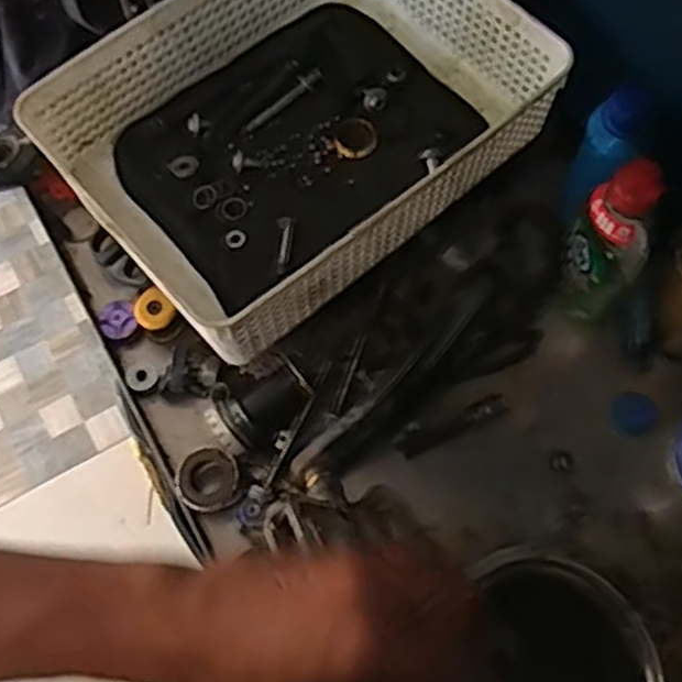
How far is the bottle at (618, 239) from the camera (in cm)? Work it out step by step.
Endpoints: (628, 161), (591, 320)
Actual size ~ 11.6 cm
Size in pixels = sqrt((628 - 591)**2 + (320 - 161)**2) = 163 px
Focal length ~ 790 px
Depth = focal length * actual size / size in pixels = 790 * 11.6 / 163 = 56.2 cm
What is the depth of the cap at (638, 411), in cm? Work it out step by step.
Endpoints: (611, 414), (659, 414)
Actual size ~ 3.6 cm
Size in pixels = 659 - 611 = 48 px
Depth = focal length * actual size / size in pixels = 790 * 3.6 / 48 = 59.2 cm
